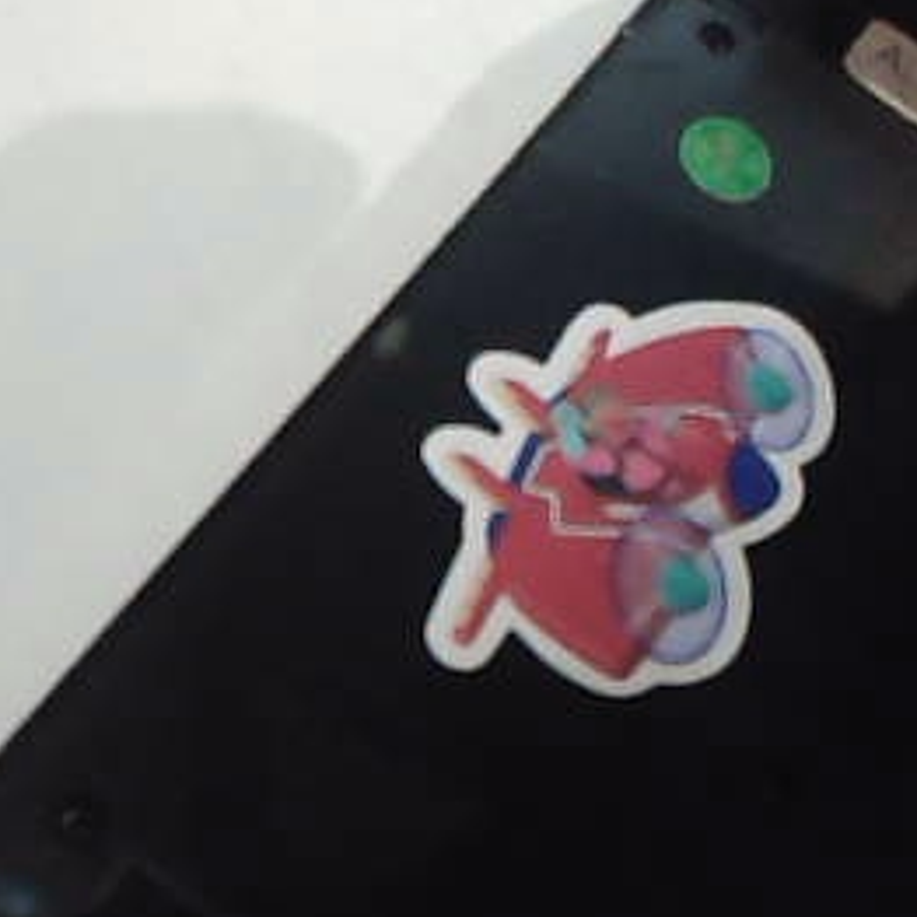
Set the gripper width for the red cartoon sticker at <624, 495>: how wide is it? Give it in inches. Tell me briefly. The width across the red cartoon sticker at <624, 495> works out to 1.3 in.
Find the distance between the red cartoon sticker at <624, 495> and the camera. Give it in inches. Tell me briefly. The camera is separated from the red cartoon sticker at <624, 495> by 5.5 in.
